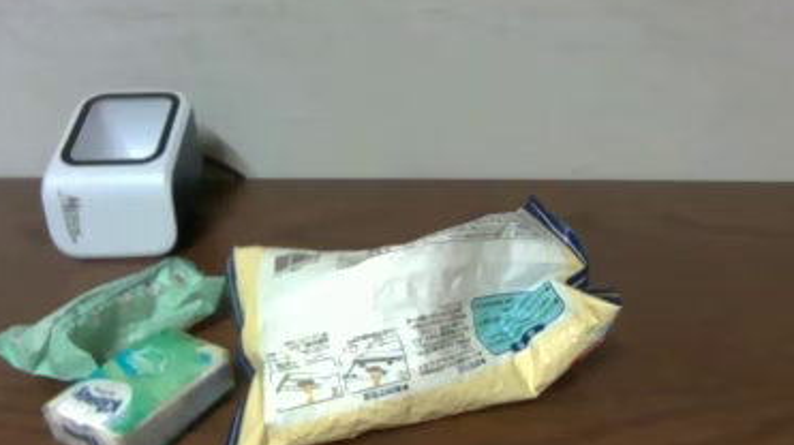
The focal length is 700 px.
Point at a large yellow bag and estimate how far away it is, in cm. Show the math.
Location: (422, 330)
Endpoints: (240, 360), (587, 271)
Span in the image = sqrt((587 - 240)^2 + (360 - 271)^2) = 358 px
Actual span ≈ 18.0 cm
Depth = focal length * actual span / span in the image = 700 * 18.0 / 358 = 35.2 cm
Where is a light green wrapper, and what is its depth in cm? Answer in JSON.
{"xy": [157, 300], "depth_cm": 39.3}
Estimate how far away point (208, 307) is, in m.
0.40
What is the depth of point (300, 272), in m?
0.34
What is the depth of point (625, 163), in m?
0.59
